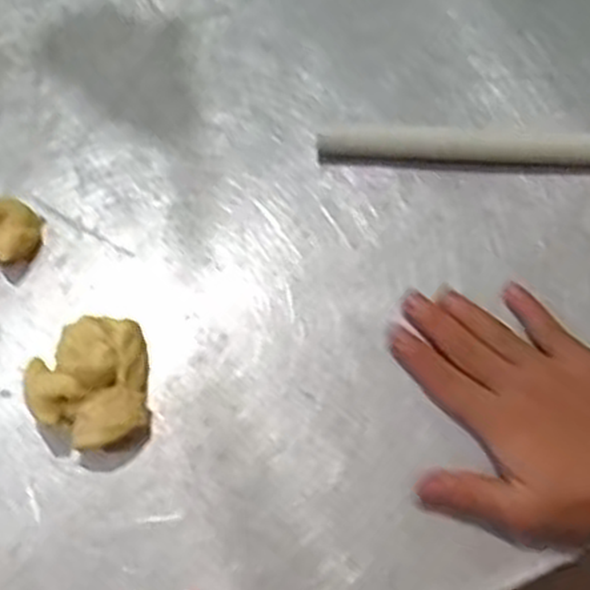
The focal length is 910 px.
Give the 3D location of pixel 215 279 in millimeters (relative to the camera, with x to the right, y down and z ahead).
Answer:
(-48, -10, 544)

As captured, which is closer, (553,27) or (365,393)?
(365,393)

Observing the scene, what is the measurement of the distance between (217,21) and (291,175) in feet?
0.401

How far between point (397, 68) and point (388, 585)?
32.0 centimetres

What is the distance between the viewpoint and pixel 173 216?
21.83 inches

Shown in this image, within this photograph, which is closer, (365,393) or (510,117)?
(365,393)

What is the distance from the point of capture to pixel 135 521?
19.21 inches

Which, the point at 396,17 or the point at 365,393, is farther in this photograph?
the point at 396,17

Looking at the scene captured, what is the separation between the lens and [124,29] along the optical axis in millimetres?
594

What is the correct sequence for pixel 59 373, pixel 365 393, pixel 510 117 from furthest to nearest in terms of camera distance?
pixel 510 117
pixel 365 393
pixel 59 373

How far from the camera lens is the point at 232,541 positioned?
1.610ft

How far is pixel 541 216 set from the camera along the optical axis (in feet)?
1.849

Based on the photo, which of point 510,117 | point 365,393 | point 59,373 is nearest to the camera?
point 59,373

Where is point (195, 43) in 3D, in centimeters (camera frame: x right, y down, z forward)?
(-6.6, -16.6, 59.5)

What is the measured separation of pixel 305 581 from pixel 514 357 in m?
0.170

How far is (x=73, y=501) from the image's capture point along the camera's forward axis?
19.25 inches

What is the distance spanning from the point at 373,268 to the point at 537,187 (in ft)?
0.381

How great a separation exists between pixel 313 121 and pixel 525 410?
0.222m

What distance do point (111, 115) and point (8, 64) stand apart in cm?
7.8

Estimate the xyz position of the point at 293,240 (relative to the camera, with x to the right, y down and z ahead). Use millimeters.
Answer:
(-1, -33, 553)

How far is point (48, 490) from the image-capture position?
49.0 centimetres

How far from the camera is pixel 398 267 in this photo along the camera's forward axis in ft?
1.797

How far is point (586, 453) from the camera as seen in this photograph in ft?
1.528
